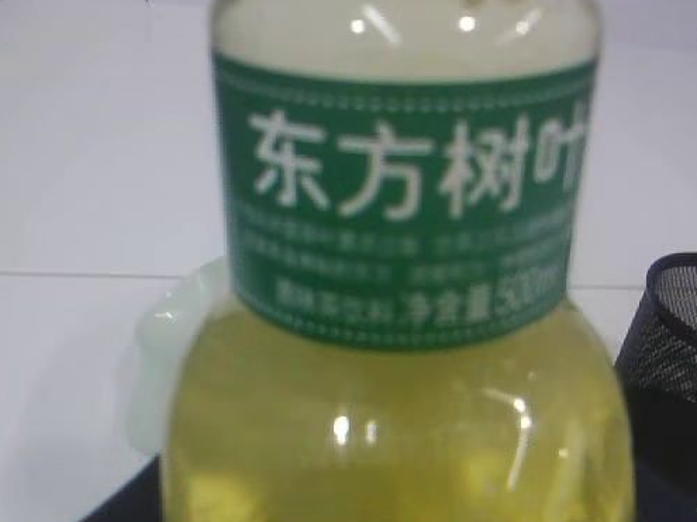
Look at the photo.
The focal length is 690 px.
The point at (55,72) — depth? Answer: The point at (55,72) has a depth from the camera of 29.1in.
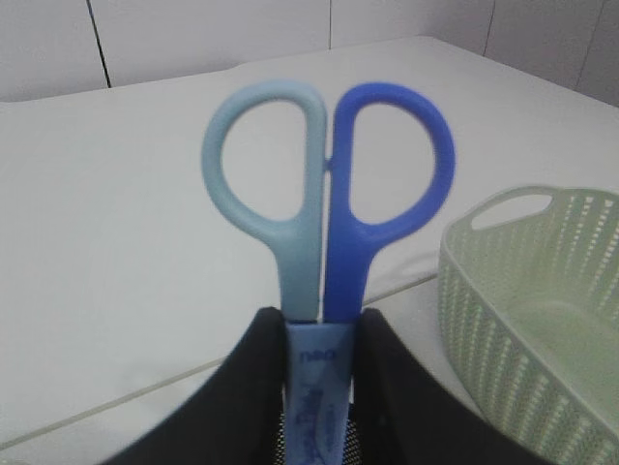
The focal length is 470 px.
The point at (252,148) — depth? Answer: The point at (252,148) has a depth from the camera of 22.8in.
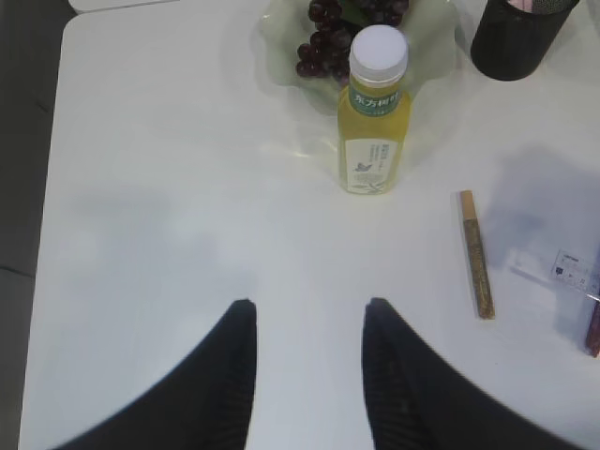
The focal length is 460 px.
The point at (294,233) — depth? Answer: The point at (294,233) has a depth from the camera of 19.2in.
